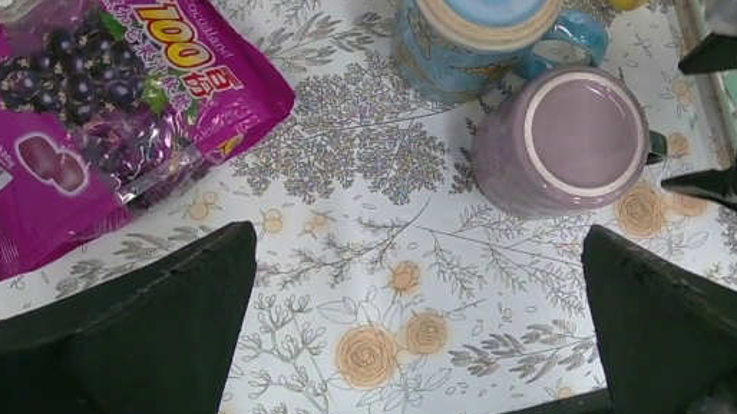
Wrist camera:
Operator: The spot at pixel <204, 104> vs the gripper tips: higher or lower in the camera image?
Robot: higher
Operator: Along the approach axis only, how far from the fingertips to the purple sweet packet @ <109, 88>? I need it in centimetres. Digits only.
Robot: 13.7
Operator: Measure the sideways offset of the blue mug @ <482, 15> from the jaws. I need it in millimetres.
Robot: right 31
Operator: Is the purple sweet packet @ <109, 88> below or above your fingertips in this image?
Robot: above
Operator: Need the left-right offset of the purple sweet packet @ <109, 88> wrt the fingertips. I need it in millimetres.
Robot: left 163
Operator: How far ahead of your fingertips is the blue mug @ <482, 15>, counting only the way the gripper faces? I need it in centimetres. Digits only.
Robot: 15.5
